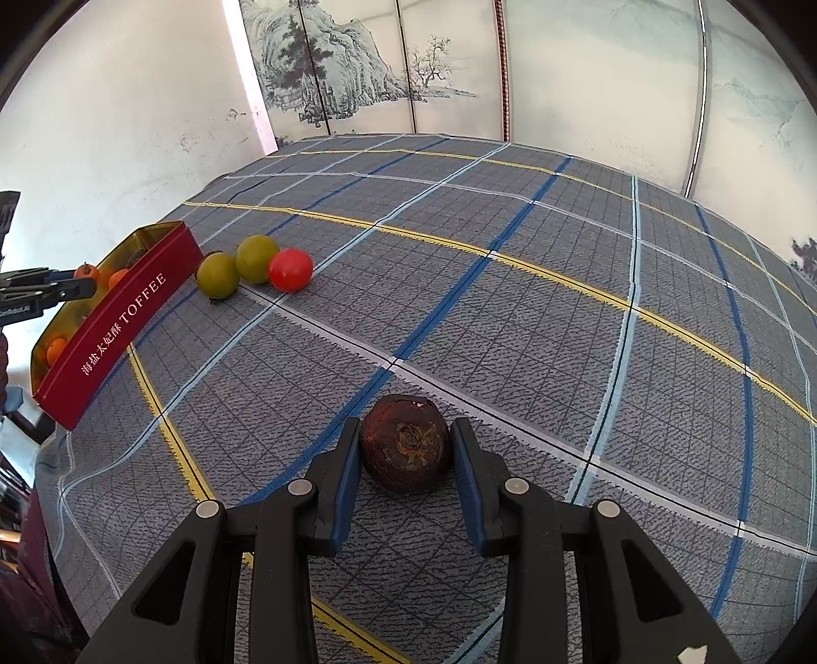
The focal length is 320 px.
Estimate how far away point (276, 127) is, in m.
1.363
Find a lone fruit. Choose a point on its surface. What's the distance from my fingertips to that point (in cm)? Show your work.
Where the fingertips would meet: pixel (408, 433), depth ≈ 12.9 cm
Lone fruit: pixel (405, 450), depth ≈ 10.0 cm
Forward = object depth − fingertip depth = 10.0 − 12.9 = -2.9 cm
Right of the fingertips ≈ -0.1 cm
Down from the fingertips ≈ -0.2 cm
Total distance = √(forward² + right² + down²) = √((-2.9)² + (-0.1)² + (-0.2)²) = 2.9 cm
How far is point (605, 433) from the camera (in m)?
0.116
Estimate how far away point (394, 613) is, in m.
0.082
